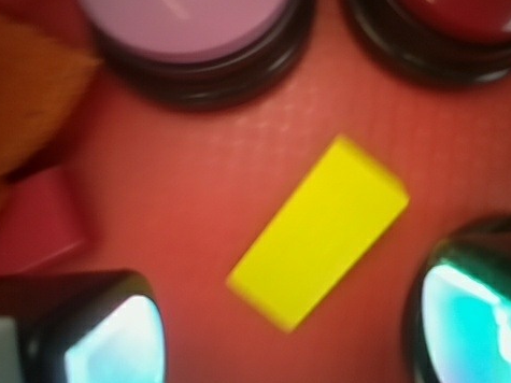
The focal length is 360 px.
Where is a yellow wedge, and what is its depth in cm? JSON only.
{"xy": [317, 229], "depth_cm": 11.7}
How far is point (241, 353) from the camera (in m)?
0.123
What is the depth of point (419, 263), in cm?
13.2
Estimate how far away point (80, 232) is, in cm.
11.2
